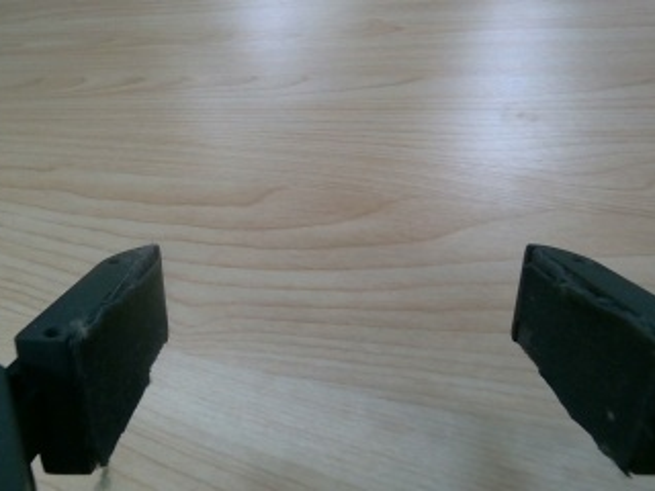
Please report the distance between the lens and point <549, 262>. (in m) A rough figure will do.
about 0.09 m

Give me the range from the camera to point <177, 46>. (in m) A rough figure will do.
about 0.32 m

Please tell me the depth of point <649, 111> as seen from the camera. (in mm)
about 202 mm

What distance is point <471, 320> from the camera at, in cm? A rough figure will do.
about 14 cm

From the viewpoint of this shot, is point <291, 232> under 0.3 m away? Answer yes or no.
yes

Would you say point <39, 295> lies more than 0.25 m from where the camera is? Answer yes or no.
no

